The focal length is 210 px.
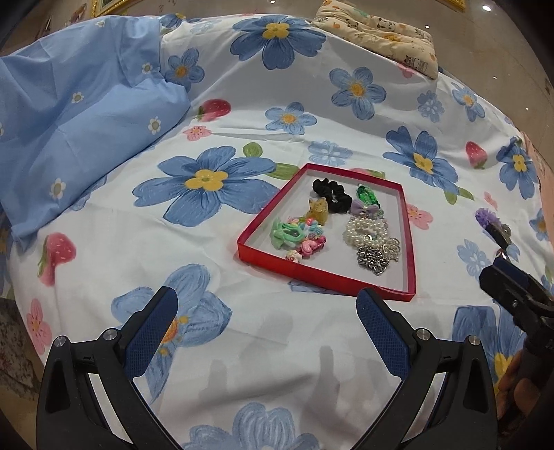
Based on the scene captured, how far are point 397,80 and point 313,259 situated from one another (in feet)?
2.049

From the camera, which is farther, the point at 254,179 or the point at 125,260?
the point at 254,179

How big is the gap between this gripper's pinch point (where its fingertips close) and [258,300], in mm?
44

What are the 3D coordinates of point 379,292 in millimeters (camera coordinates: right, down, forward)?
(113, 65, 187)

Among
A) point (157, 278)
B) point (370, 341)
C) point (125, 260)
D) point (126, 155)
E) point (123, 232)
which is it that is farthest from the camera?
point (126, 155)

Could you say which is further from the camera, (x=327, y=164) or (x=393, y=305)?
(x=327, y=164)

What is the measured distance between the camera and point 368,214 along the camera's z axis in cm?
31.5

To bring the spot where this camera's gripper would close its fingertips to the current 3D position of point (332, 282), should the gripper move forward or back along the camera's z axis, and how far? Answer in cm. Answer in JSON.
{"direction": "forward", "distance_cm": 8.0}

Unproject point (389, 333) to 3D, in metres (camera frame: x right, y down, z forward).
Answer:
(0.051, 0.044, 0.070)

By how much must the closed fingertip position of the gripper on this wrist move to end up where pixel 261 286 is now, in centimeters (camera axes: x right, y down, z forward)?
(-0.5, 2.0, 6.3)

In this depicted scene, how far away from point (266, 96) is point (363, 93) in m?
0.289

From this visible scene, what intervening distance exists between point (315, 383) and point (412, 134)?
2.316 feet

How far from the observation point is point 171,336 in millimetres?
132

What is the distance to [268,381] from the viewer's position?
11.2 centimetres

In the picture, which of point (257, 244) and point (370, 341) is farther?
point (257, 244)

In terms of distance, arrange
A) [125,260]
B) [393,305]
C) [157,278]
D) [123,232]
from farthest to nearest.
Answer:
[123,232], [125,260], [157,278], [393,305]

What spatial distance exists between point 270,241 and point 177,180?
0.770 feet

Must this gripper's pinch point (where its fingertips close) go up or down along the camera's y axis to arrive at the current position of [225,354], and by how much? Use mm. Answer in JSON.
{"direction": "down", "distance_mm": 51}

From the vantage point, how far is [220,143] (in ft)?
1.682

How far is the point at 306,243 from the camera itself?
26.6cm

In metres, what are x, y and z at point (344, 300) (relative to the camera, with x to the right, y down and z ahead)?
(0.068, 0.064, 0.172)

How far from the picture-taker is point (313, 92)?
51.7 centimetres

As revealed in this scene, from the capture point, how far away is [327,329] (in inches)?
5.73

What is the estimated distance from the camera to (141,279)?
20.5cm

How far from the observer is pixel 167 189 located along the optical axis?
365 millimetres

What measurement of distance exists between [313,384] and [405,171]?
518 millimetres

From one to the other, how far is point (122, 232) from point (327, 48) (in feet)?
2.194
